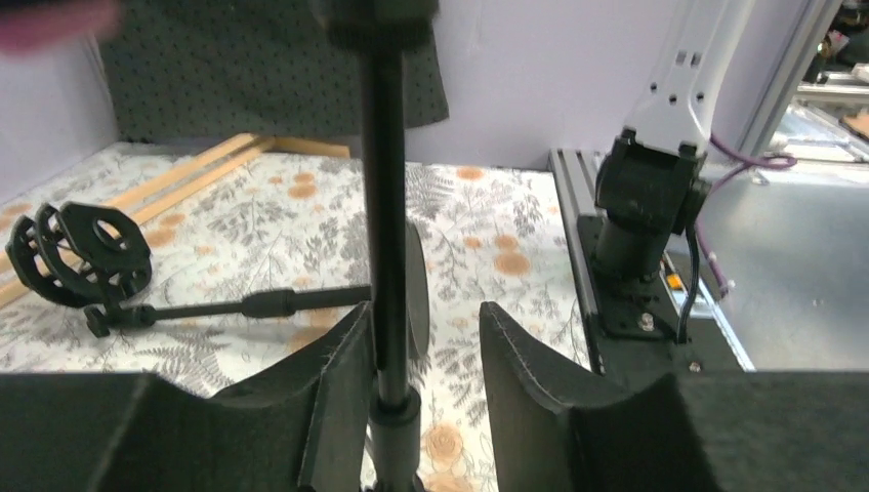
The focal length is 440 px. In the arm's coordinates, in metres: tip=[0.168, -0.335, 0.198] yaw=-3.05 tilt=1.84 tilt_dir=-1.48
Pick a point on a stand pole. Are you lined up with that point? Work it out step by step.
Stand pole: pixel (384, 205)
Where the gripper would land if lowered straight down: below the picture
Gap right in the picture ≈ -0.010 m
Gap up in the picture ≈ -0.020 m (measured in the arm's xy plane; from this camera angle, the point appears above the landing spot)
Picture right, in the arm's axes = (cos(yaw), sin(yaw)) = (cos(-3.05), sin(-3.05)) = (-0.996, -0.091)
Picture up, in the arm's axes = (-sin(yaw), cos(yaw)) = (0.091, -0.996)
Move = gap right × picture right + gap up × picture up = -0.010 × (-0.996, -0.091) + (-0.020) × (0.091, -0.996) = (0.008, 0.021) m
Goal = tip + move = (0.168, -0.335) + (0.008, 0.021) = (0.176, -0.314) m
Length of the move = √(0.008² + 0.021²) = 0.022 m
Lined up (within 0.02 m)? 0.022 ≥ 0.02, so no
